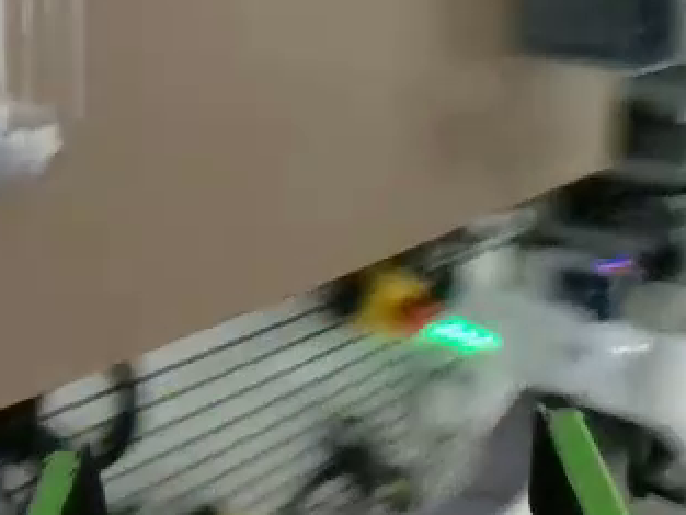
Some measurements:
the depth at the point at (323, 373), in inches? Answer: 36.2 in.
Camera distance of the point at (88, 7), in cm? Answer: 42.5 cm.
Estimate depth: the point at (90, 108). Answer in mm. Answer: 443 mm.
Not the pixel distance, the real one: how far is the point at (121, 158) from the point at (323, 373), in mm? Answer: 505 mm.
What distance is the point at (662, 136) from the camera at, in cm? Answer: 290.1 cm.
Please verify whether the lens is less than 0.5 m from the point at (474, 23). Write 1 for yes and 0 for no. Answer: 0
